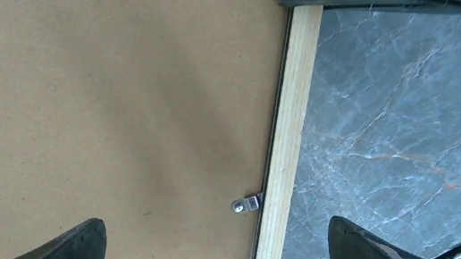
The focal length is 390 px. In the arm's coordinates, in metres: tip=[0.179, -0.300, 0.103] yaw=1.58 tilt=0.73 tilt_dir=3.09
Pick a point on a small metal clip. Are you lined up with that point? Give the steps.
Small metal clip: at (247, 204)
Where the gripper would land if lowered vertically: (209, 188)
Offset right in the picture ≈ 0.023 m
Offset up in the picture ≈ -0.010 m
Picture right, in the arm's axes = (cos(yaw), sin(yaw)) = (cos(1.58), sin(1.58)) = (-0.009, 1.000)
Picture up, in the arm's axes = (-sin(yaw), cos(yaw)) = (-1.000, -0.009)
Move = offset right × picture right + offset up × picture up = 0.023 × (-0.009, 1.000) + (-0.010) × (-1.000, -0.009) = (0.010, 0.023) m
Goal = tip + move = (0.179, -0.300) + (0.010, 0.023) = (0.189, -0.277) m
Length of the move = √(0.010² + 0.023²) = 0.025 m
Lined up (within 0.02 m)? 0.025 ≥ 0.02, so no
